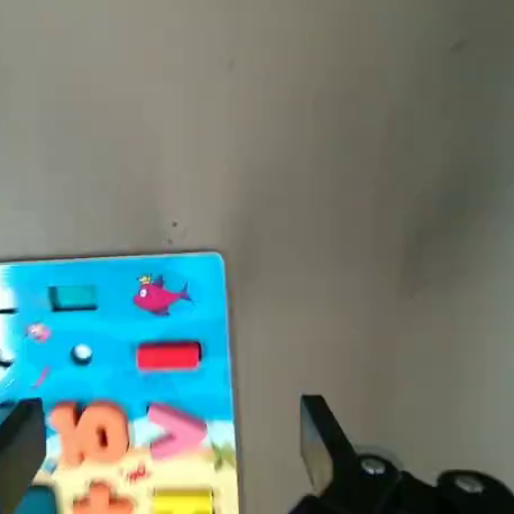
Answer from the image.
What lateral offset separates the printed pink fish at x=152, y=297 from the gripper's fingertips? 1.7 centimeters left.
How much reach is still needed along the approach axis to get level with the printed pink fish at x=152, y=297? Approximately 7.4 centimeters.
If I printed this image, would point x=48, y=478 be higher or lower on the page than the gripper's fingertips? Lower.
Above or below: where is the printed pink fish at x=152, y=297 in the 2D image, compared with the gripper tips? Above.
